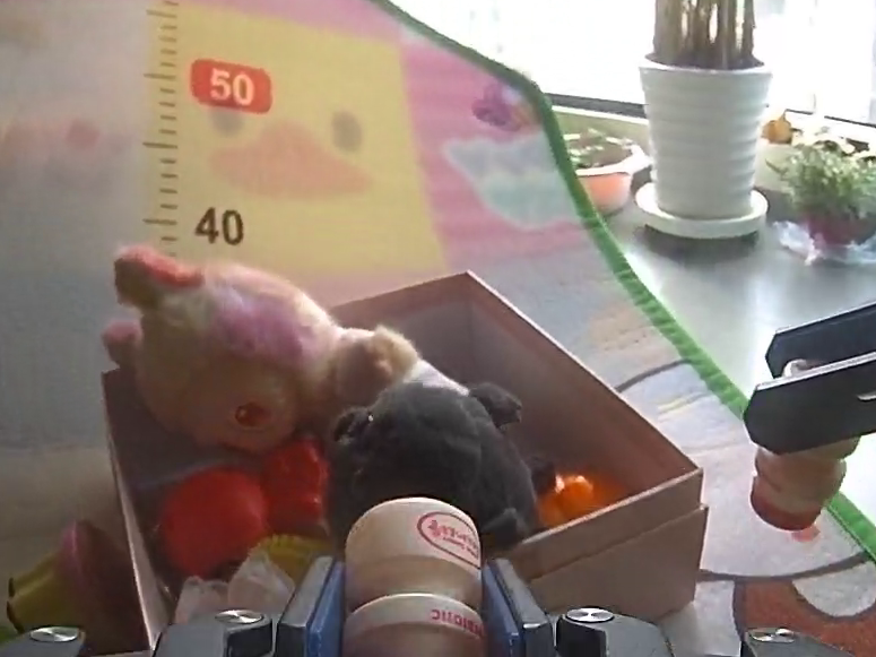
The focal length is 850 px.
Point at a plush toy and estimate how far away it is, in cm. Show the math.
Position in the image: (232, 355)
Edges: (238, 449), (274, 275)
Apparent size = √((274 - 238)² + (449 - 275)²) = 178 px
True size ≈ 7.2 cm
Distance = focal length · true size / apparent size = 850 · 7.2 / 178 = 34.4 cm
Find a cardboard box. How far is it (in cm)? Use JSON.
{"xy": [633, 554], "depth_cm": 28.5}
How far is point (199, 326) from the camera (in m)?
0.322
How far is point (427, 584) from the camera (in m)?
0.132
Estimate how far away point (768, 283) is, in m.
1.667
